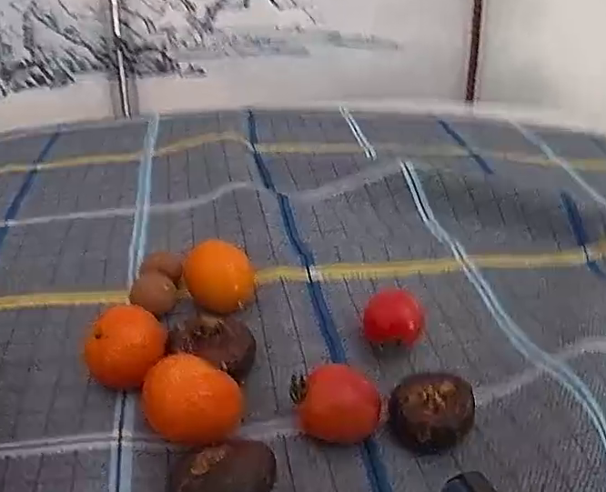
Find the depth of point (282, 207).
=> roughly 39.7 cm
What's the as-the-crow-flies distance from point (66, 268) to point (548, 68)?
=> roughly 78.7 cm
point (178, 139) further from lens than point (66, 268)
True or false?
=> true
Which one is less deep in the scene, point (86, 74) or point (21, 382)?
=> point (21, 382)
